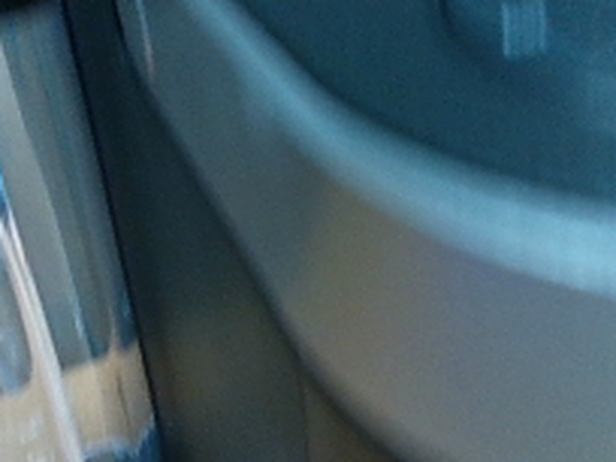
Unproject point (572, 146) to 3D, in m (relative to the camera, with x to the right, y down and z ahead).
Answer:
(0.026, -0.008, 0.093)

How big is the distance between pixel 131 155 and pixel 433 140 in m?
0.13

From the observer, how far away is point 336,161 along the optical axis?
97 millimetres

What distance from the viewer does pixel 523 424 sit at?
3.70 inches

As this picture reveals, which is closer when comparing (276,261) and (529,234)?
(529,234)

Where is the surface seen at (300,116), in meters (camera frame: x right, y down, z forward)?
(-0.001, -0.013, 0.103)

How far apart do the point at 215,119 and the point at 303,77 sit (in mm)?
28

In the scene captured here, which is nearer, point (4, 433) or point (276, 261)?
point (276, 261)

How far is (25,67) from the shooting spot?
21.0 cm

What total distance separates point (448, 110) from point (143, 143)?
0.11 m

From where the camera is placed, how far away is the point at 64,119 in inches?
8.85

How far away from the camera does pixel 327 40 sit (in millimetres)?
116

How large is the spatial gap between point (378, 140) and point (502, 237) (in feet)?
0.06

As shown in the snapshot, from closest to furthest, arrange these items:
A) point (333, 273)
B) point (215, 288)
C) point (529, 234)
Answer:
point (529, 234) < point (333, 273) < point (215, 288)

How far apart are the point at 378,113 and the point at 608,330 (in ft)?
0.11

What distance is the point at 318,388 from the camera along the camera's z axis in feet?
0.40

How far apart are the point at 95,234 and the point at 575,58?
163 millimetres

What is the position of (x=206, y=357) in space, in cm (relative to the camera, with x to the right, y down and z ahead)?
(-2.1, 2.7, 19.6)

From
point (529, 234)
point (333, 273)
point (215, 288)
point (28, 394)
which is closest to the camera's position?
point (529, 234)

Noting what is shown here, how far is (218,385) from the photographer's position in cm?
19.1

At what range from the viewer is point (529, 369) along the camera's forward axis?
0.296 feet

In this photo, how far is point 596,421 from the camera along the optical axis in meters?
0.09

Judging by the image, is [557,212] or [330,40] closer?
[557,212]
